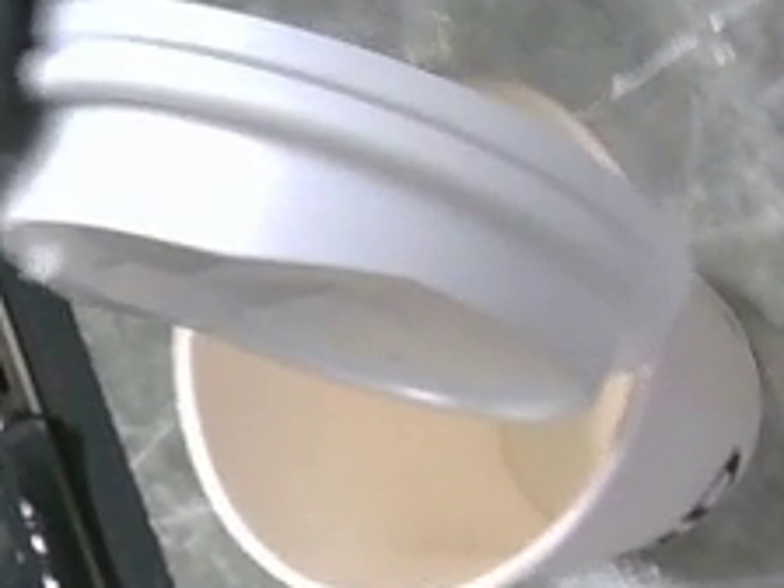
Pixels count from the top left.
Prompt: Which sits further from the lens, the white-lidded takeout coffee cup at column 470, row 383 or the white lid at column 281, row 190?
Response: Between the white lid at column 281, row 190 and the white-lidded takeout coffee cup at column 470, row 383, the object deeper in the scene is the white-lidded takeout coffee cup.

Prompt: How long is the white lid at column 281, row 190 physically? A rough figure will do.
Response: At its longest, the white lid at column 281, row 190 measures roughly 3 inches.

